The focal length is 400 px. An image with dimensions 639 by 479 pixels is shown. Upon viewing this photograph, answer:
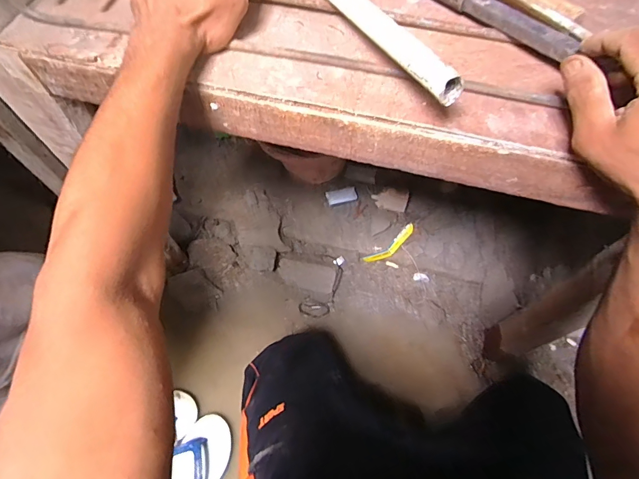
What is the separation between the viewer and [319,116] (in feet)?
1.234

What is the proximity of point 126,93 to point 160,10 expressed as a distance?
99mm

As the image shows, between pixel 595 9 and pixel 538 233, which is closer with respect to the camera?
pixel 595 9

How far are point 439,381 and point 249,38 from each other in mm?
779

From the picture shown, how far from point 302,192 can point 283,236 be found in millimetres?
125

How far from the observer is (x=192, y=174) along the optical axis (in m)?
1.077

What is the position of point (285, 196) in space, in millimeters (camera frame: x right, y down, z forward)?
(-87, -111, 1037)

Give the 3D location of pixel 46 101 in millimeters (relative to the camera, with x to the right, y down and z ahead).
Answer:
(-337, -170, 497)

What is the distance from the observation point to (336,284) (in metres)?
0.963

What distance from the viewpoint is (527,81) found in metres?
0.359

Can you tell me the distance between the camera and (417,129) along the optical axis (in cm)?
35.5

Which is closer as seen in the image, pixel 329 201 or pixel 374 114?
pixel 374 114

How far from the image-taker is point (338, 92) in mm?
371

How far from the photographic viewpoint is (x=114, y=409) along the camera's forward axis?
0.751 feet

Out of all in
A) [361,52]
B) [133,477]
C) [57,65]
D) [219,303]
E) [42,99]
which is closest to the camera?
[133,477]

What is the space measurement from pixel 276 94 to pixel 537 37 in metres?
0.234

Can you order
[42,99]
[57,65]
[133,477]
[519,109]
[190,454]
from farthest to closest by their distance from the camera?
[190,454] → [42,99] → [57,65] → [519,109] → [133,477]

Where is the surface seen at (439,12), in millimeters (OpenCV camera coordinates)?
(120, -225, 400)

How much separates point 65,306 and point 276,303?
725 millimetres

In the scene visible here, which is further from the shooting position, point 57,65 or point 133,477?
point 57,65

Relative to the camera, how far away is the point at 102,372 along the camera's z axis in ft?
0.781

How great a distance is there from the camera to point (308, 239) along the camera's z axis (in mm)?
1001

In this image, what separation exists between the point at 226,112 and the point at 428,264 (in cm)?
67.1
